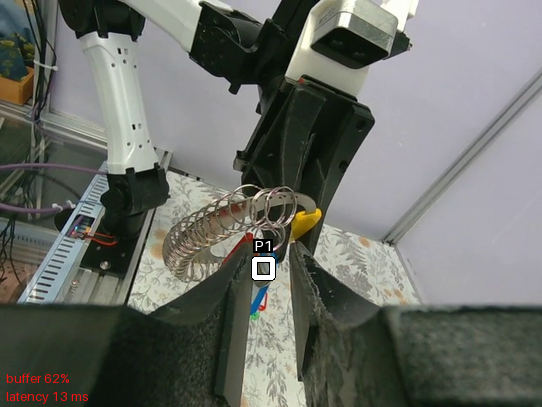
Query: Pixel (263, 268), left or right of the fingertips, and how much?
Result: left: 0.005 meters
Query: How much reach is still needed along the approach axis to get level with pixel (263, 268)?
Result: 0.007 meters
